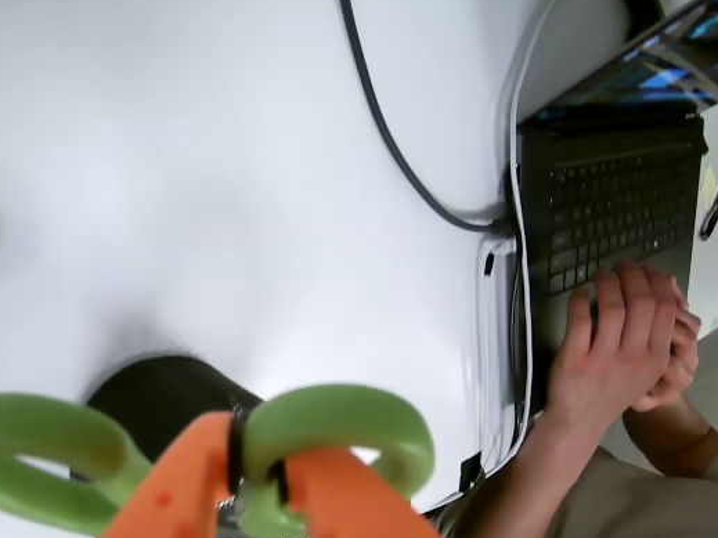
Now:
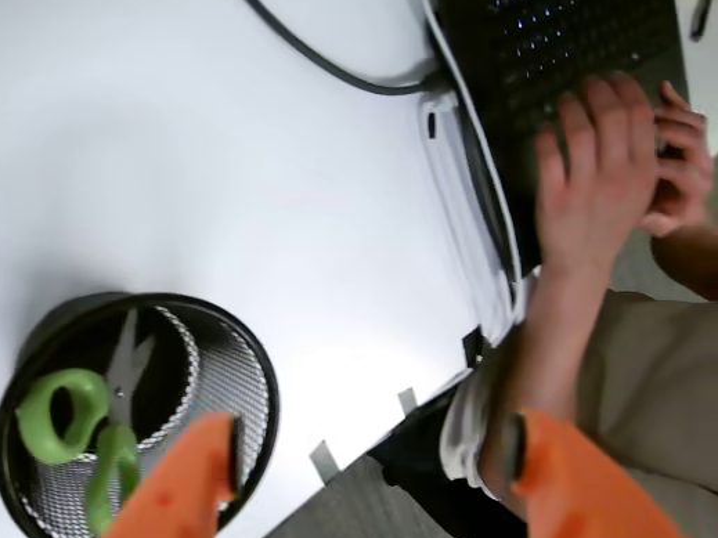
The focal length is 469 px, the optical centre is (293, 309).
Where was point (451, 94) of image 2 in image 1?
[512, 241]
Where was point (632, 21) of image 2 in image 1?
[661, 214]
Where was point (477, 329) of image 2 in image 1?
[477, 456]
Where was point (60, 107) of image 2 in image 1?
[197, 174]
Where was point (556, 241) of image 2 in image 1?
[565, 395]
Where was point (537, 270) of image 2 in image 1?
[538, 415]
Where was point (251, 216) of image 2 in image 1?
[321, 307]
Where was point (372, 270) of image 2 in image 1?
[406, 380]
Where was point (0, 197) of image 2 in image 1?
[120, 241]
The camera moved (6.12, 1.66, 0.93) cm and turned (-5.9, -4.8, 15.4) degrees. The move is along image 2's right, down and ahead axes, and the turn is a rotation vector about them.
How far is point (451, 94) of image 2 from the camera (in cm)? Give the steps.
Match in image 1: (512, 241)
Lens distortion: small
Without the rotation = (512, 241) rotated by (5.9, 4.8, -15.4) degrees = (533, 121)
Disparity in x = 533 - 451 = 82 px
Pixels from centre = 533 - 293 = 240 px
Depth = (focal length × move right - pixels from centre × move ahead) / disparity = (469 × 6.12 - 240 × 0.93) / 82 = (2870.28 - 223.2) / 82 = 2647.08 / 82 = 32.3 cm
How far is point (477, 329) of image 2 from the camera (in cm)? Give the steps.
Match in image 1: (477, 456)
Lens distortion: small
Without the rotation = (477, 456) rotated by (5.9, 4.8, -15.4) degrees = (546, 350)
Disparity in x = 546 - 477 = 69 px
Pixels from centre = 546 - 293 = 253 px
Depth = (focal length × move right - pixels from centre × move ahead) / disparity = (469 × 6.12 - 253 × 0.93) / 69 = (2870.28 - 235.29) / 69 = 2634.99 / 69 = 38.2 cm
